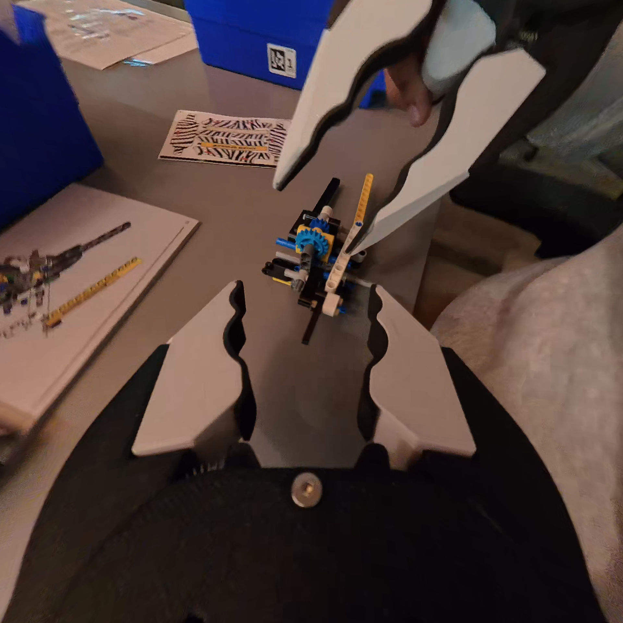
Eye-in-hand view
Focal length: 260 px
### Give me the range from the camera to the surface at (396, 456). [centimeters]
6.8 centimeters from the camera.

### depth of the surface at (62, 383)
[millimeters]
156 millimeters from the camera.

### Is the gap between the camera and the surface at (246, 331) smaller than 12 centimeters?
No

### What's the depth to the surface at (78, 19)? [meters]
Roughly 0.435 meters from the viewpoint.

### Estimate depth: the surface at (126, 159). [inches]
The surface at (126, 159) sits about 10.7 inches away.

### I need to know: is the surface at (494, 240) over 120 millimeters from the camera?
Yes

